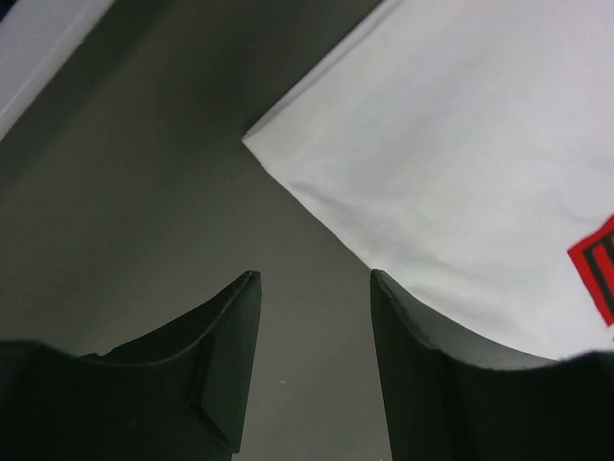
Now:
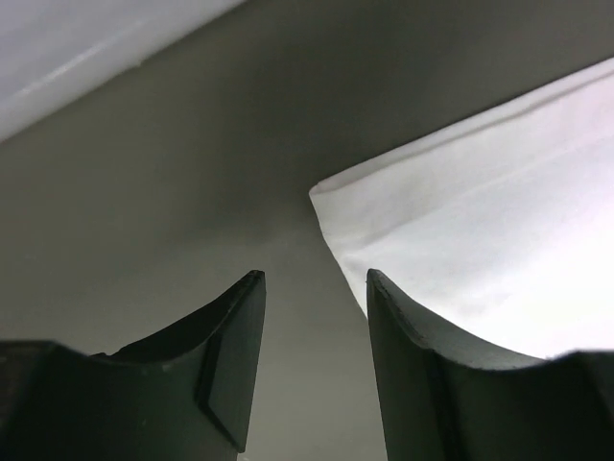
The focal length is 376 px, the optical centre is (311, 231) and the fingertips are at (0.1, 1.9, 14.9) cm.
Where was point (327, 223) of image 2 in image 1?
[265, 158]
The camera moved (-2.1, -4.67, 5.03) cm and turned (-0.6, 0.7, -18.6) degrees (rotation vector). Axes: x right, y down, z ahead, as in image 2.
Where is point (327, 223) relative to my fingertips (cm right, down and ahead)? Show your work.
Same point in image 1: (265, 158)
Lens distortion: small
With the camera's turn undone = (265, 158) rotated by (0.6, -0.7, 18.6) degrees = (287, 142)
Shift in y = 142 − 223 = -81 px
Pixels from centre = 142 − 231 = -89 px
Depth = (focal length × move down − pixels from centre × move ahead) ÷ shift = (376 × (-4.67) − (-89) × 5.03) ÷ (-81) = (-1755.92 − (-447.67)) ÷ (-81) = -1308.25 ÷ (-81) = 16.2 cm
Right of the camera = (x − centre x) × depth ÷ focal length = (327 − 311) × 16.2 ÷ 376 = 0.7 cm
Down from the camera = (y − centre y) × depth ÷ focal length = (223 − 231) × 16.2 ÷ 376 = -0.3 cm
Offset = (right, down, depth) − fingertips = (0.7, -0.3, 16.2) − (0.1, 1.9, 14.9) = (0.6, -2.2, 1.3) cm
Would closing now pinch that exact spot? no
